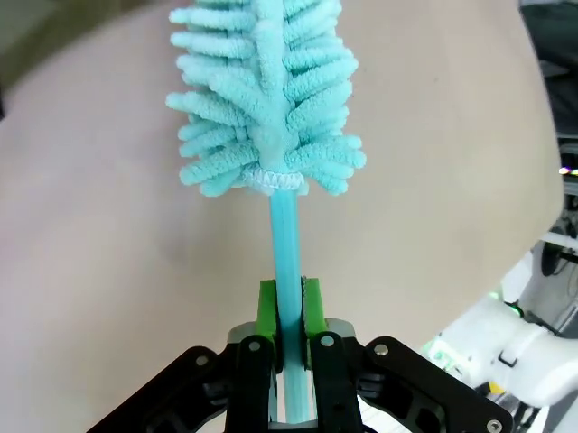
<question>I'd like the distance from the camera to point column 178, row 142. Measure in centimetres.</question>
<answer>21.8 centimetres.</answer>
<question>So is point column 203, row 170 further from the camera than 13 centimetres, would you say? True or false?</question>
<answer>False.</answer>
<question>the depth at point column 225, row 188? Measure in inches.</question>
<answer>4.4 inches.</answer>
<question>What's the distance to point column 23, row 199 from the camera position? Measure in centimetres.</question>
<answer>18.7 centimetres.</answer>
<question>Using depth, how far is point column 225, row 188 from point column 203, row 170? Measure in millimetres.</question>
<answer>11 millimetres.</answer>
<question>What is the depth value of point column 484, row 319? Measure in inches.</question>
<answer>17.8 inches.</answer>
